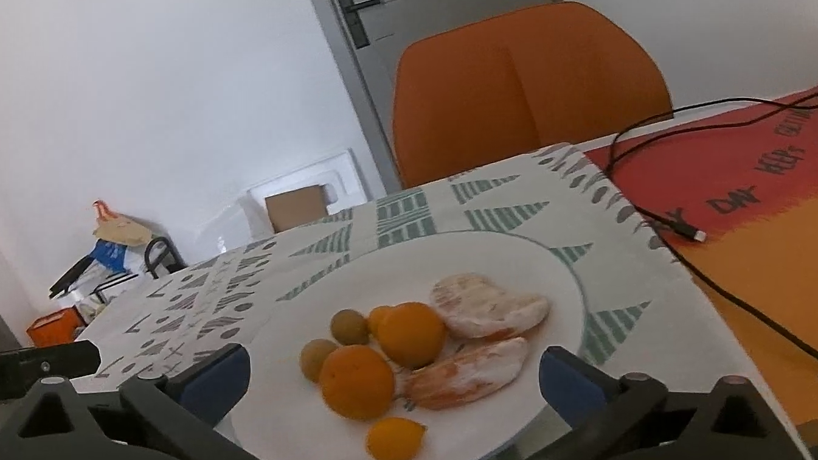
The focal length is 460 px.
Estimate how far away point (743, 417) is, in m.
0.06
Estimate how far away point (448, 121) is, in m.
0.72
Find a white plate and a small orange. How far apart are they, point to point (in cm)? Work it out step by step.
White plate: at (282, 421), depth: about 23.9 cm
Small orange: at (356, 379), depth: about 22.8 cm
Gap in the image plane: about 5.3 cm
Depth gap = 23.9 - 22.8 = 1.1 cm
Total distance = sqrt(gap in the image plane^2 + depth gap^2) = sqrt(5.3^2 + 1.1^2) = 5.4 cm
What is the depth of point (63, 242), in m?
1.94
